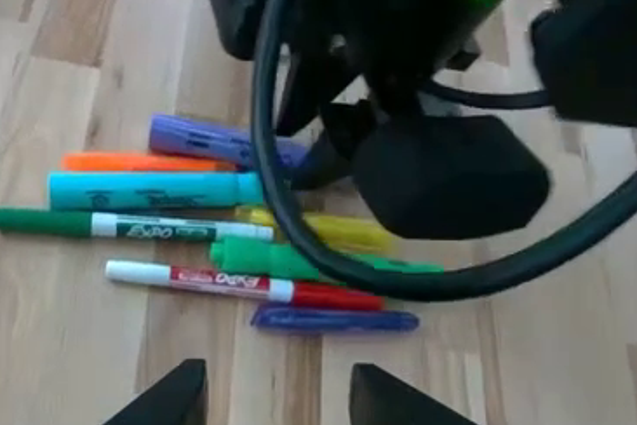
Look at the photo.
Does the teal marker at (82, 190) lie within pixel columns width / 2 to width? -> no
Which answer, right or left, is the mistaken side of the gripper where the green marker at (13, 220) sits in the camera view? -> right
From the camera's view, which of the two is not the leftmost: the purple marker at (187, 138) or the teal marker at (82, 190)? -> the purple marker
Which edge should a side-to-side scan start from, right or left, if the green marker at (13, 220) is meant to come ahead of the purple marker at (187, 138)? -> left
